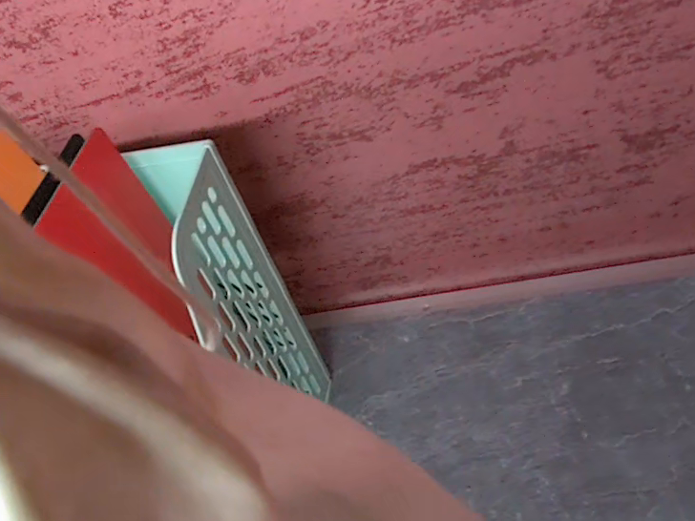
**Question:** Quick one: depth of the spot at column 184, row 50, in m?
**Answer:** It's 0.44 m away.

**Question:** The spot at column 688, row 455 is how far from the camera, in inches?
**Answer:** It's 20 in away.

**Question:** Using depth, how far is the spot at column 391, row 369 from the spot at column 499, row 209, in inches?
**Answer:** That's roughly 6 in.

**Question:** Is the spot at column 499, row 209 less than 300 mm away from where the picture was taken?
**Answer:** Nope.

